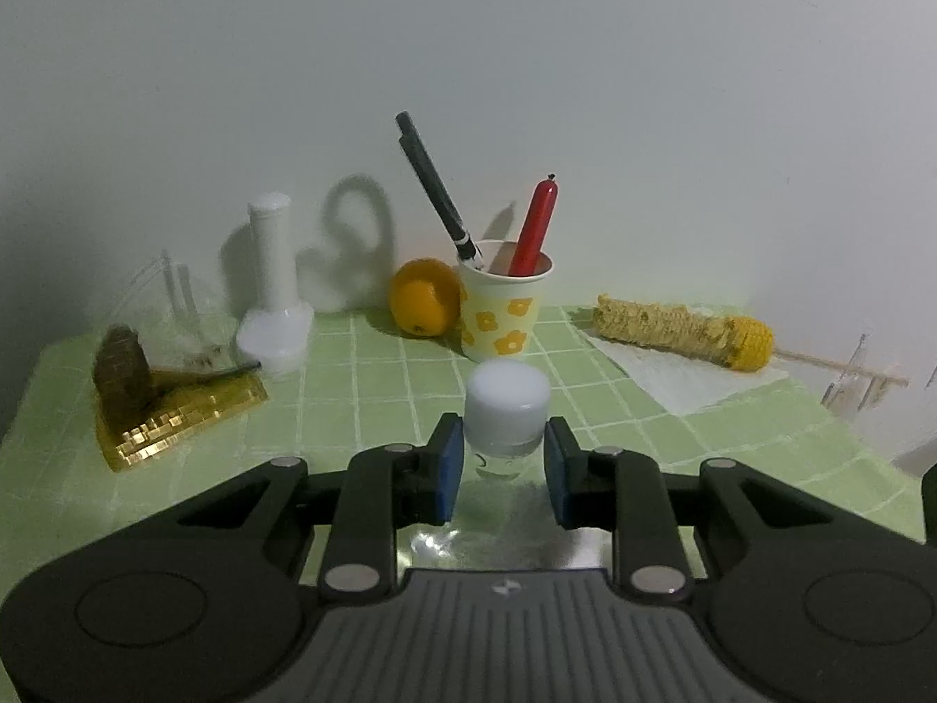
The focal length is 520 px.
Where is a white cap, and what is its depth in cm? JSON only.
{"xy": [507, 391], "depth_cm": 14.1}
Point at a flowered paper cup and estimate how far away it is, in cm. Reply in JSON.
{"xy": [499, 306], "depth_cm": 36.6}
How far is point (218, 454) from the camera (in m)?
0.269
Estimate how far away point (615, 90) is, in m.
0.409
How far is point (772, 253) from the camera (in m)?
0.545
